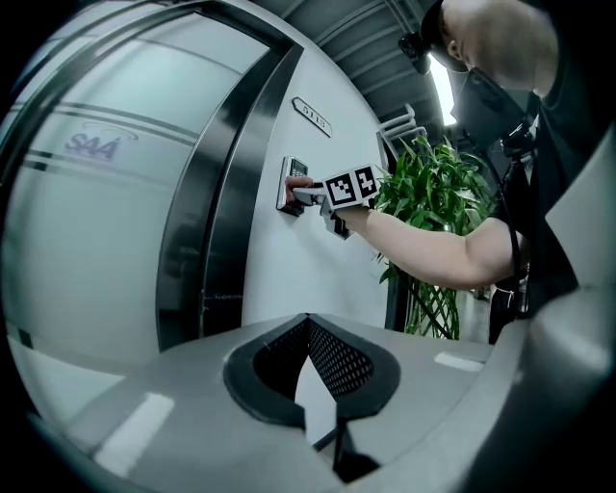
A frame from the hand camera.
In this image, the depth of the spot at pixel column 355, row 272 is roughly sixty-seven centimetres.
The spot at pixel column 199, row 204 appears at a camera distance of twenty-nine centimetres.
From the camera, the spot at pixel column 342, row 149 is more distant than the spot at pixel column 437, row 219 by twenty-nine centimetres.
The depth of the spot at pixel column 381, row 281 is seventy-three centimetres.
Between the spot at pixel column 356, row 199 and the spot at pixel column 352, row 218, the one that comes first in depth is the spot at pixel column 356, row 199.
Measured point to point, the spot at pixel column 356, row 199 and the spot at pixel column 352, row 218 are five centimetres apart.
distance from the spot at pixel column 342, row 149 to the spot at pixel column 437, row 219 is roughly fifty-nine centimetres
